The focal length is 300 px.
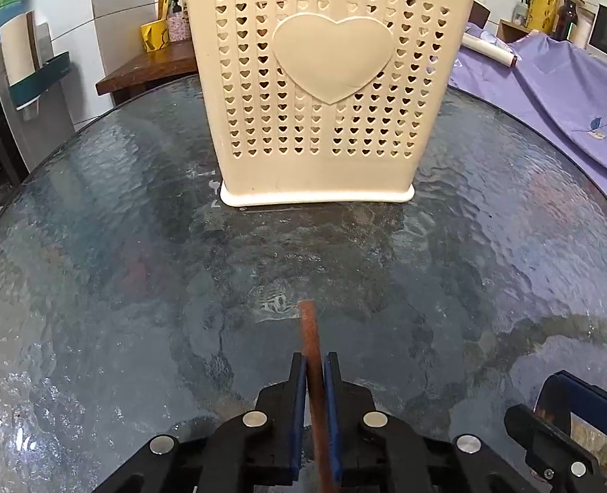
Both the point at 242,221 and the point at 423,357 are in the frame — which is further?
the point at 242,221

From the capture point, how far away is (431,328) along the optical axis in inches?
5.50

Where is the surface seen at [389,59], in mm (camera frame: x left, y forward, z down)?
(-40, 125, -94)

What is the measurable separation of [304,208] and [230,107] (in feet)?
0.268

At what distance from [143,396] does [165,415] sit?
0.015 m

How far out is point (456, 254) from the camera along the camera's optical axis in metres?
0.174

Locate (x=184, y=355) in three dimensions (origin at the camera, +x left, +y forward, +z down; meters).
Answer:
(0.057, 0.129, 0.050)

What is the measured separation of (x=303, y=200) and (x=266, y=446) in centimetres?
15.4

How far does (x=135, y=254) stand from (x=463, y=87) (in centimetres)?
73.6

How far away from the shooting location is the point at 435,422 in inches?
4.23

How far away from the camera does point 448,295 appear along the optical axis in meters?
0.153

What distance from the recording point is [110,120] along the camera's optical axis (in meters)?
0.334

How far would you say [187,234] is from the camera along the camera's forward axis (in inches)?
7.15

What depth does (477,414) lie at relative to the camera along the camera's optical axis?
4.25 inches

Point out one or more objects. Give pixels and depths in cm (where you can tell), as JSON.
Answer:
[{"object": "chopstick", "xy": [309, 330]}, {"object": "basket", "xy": [322, 95], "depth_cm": 14.1}]

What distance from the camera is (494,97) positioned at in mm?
542

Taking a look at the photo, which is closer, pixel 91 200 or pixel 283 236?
pixel 283 236

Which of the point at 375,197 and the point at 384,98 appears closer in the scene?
the point at 384,98
